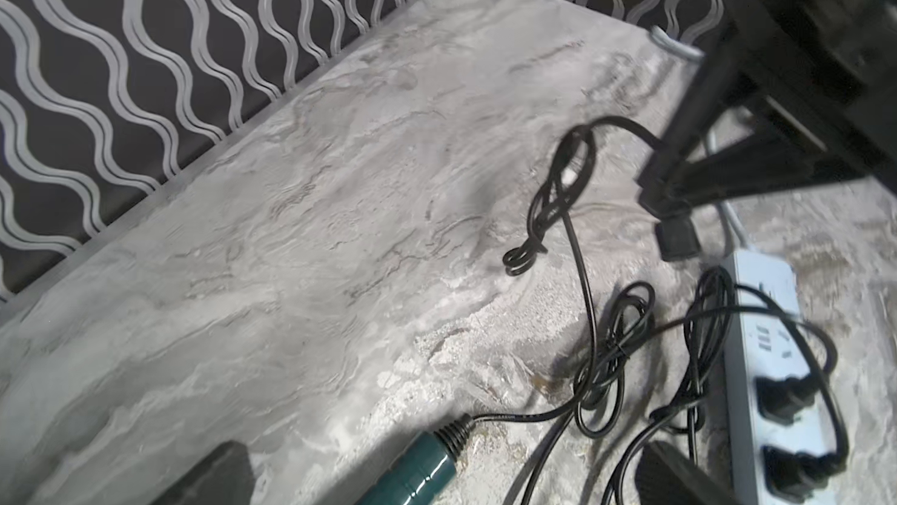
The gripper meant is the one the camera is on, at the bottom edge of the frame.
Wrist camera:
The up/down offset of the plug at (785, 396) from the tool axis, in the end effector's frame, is 11 cm down.
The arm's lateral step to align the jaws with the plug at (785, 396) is 21 cm right.
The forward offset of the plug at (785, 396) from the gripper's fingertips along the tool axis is 12 cm.
